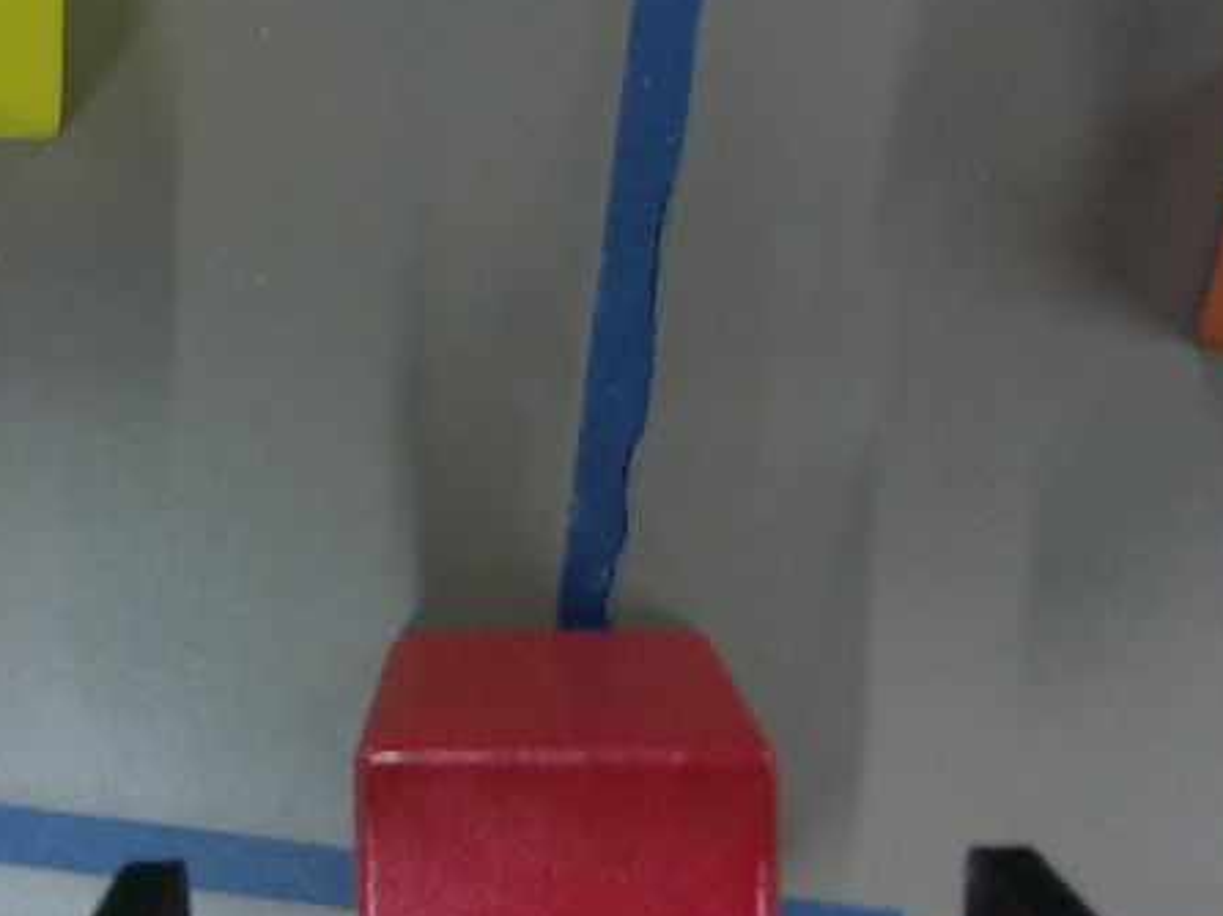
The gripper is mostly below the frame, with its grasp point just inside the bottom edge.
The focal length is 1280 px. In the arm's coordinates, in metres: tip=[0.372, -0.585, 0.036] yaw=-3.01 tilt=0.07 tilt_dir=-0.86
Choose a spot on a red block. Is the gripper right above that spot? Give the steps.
Red block: at (568, 846)
Going straight down, the gripper lands at: (568, 881)
Error right in the image ~ 0.000 m
Error up in the image ~ 0.009 m
Image right, in the arm's axes = (cos(yaw), sin(yaw)) = (cos(-3.01), sin(-3.01)) = (-0.991, -0.131)
Image up, in the arm's axes = (-sin(yaw), cos(yaw)) = (0.131, -0.991)
Move = error right * image right + error up * image up = 0.000 * (-0.991, -0.131) + 0.009 * (0.131, -0.991) = (0.001, -0.009) m
New position = tip + move = (0.372, -0.585) + (0.001, -0.009) = (0.373, -0.594) m
Distance to move = sqrt(0.001**2 + (-0.009)**2) = 0.009 m
Lined up (within 0.02 m)? 0.009 < 0.02, so yes
